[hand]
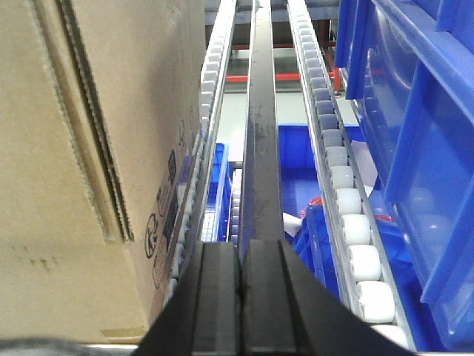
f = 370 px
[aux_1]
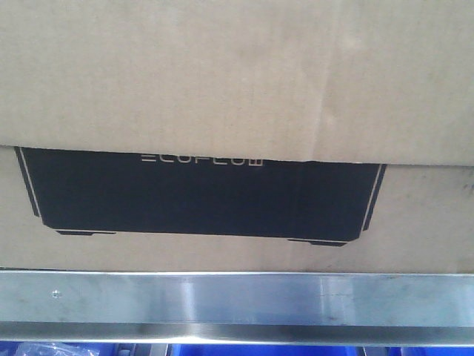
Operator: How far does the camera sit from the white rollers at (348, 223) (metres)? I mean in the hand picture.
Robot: Roughly 0.345m.
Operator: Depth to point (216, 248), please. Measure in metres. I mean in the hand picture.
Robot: It's about 0.100m away.
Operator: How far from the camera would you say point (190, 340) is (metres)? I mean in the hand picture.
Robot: Looks like 0.068m.
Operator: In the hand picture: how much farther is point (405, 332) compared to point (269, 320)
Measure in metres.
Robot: The gap is 0.191m.
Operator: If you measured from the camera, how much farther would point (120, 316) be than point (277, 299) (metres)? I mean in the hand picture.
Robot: Just about 0.146m.
